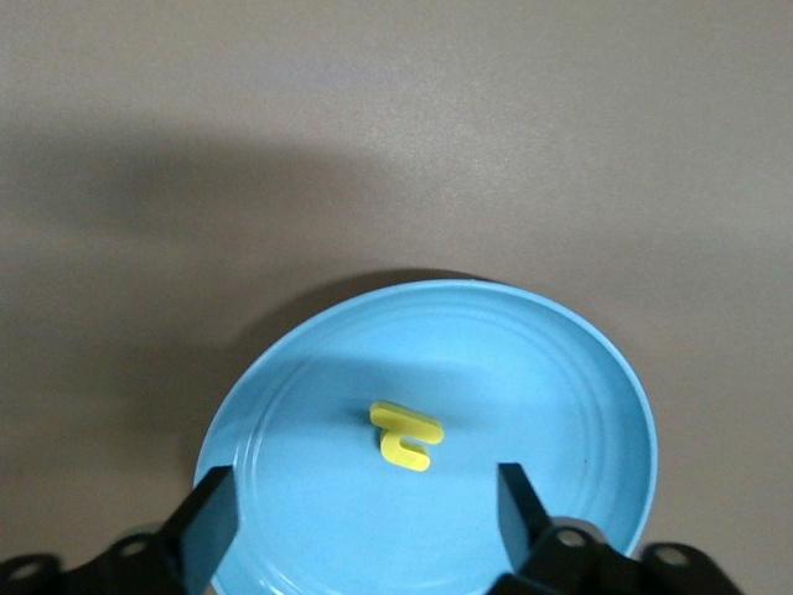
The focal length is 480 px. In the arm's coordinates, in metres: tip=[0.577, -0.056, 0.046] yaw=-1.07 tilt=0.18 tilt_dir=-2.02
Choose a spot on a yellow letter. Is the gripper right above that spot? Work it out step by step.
Yellow letter: pixel (404, 434)
Spot straight below the gripper: (361, 412)
Offset right in the picture ≈ 0.018 m
Offset up in the picture ≈ -0.007 m
Picture right, in the arm's axes = (cos(yaw), sin(yaw)) = (cos(-1.07), sin(-1.07)) = (0.480, -0.877)
Picture up, in the arm's axes = (-sin(yaw), cos(yaw)) = (0.877, 0.480)
Move = offset right × picture right + offset up × picture up = 0.018 × (0.480, -0.877) + (-0.007) × (0.877, 0.480) = (0.003, -0.019) m
New position = tip + move = (0.577, -0.056) + (0.003, -0.019) = (0.580, -0.075) m
Distance to move = √(0.003² + (-0.019)²) = 0.019 m
Lined up (within 0.02 m)? 0.019 < 0.02, so yes
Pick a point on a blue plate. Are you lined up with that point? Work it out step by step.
Blue plate: pixel (545, 373)
Spot straight below the gripper: (361, 412)
Offset right in the picture ≈ 0.081 m
Offset up in the picture ≈ 0.013 m
Picture right, in the arm's axes = (cos(yaw), sin(yaw)) = (cos(-1.07), sin(-1.07)) = (0.480, -0.877)
Picture up, in the arm's axes = (-sin(yaw), cos(yaw)) = (0.877, 0.480)
Move = offset right × picture right + offset up × picture up = 0.081 × (0.480, -0.877) + 0.013 × (0.877, 0.480) = (0.050, -0.065) m
New position = tip + move = (0.577, -0.056) + (0.050, -0.065) = (0.627, -0.121) m
Distance to move = √(0.050² + (-0.065)²) = 0.082 m
Lined up (within 0.02 m)? 0.082 ≥ 0.02, so no
